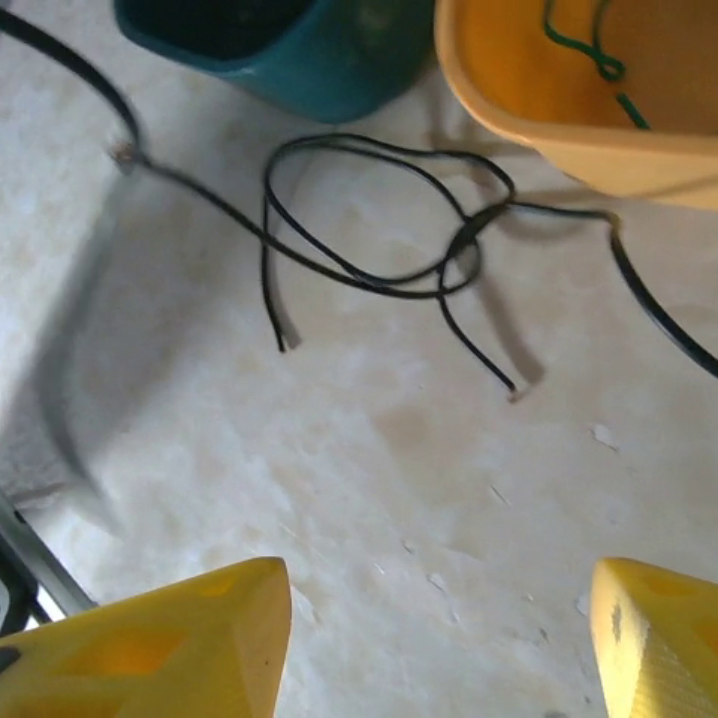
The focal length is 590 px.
How should the TCP move, along its own three axes, to reach the orange bin @ [711, 63]? Use m. Just the number. Use signs: + is right and up and forward.
0.090, 0.078, 0.146
Compute the distance along the gripper's forward axis from the finger tips to the teal bin @ [328, 60]. Use m. Just the number.
0.178
Horizontal alignment with the teal bin @ [328, 60] requires moving which way, left or right?
left
